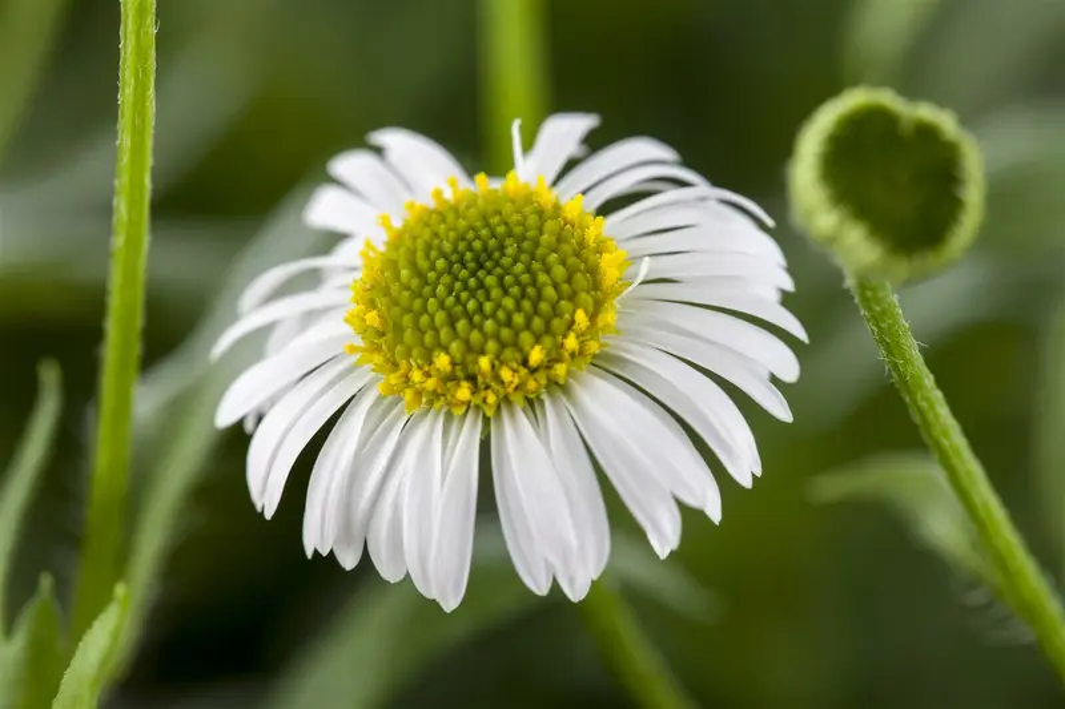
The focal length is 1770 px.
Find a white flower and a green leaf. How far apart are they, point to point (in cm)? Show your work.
White flower: at (513, 354), depth ~ 5.8 cm
Green leaf: at (911, 504), depth ~ 6.5 cm
Difference in the image plane ~ 1.6 cm
Depth difference = 6.5 - 5.8 = 0.7 cm
Straight-line distance = sqrt(difference in the image plane**2 + depth difference**2) = sqrt(1.6**2 + 0.7**2) = 1.7 cm
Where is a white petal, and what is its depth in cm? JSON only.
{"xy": [458, 514], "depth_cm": 5.5}
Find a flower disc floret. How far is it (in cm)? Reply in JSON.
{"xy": [485, 295], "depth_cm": 6.0}
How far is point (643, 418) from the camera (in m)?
0.055
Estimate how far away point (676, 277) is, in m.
0.058
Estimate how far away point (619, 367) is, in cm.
5.8
